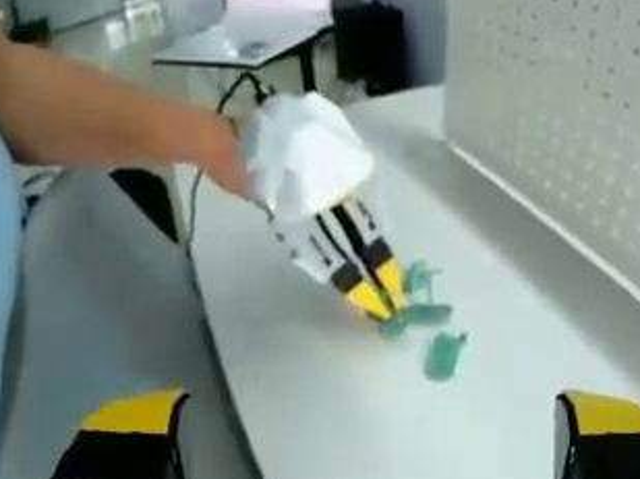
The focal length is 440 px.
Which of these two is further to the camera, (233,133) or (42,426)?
(233,133)

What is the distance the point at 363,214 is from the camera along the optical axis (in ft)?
1.103

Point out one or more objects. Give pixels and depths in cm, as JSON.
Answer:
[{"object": "green hooks", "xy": [429, 312], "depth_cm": 39.5}]

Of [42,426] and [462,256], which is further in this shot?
[462,256]

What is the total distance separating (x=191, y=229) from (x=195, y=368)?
20.6 centimetres

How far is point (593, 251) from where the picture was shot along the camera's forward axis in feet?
1.328

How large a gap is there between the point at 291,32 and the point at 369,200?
24.30 inches

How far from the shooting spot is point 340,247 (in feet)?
1.096

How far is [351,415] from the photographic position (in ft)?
1.073

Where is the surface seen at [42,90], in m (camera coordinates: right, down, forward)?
(-0.228, -0.110, 0.287)

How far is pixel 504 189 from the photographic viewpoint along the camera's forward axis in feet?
1.712

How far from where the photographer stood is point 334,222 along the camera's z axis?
35.1 cm

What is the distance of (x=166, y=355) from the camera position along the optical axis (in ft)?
1.236

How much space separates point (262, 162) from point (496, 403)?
0.254 meters

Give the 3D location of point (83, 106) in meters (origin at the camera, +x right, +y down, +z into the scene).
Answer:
(-0.190, -0.098, 0.300)

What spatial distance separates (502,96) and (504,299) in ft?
0.795

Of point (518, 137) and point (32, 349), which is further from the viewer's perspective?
point (518, 137)

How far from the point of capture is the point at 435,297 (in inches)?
16.10
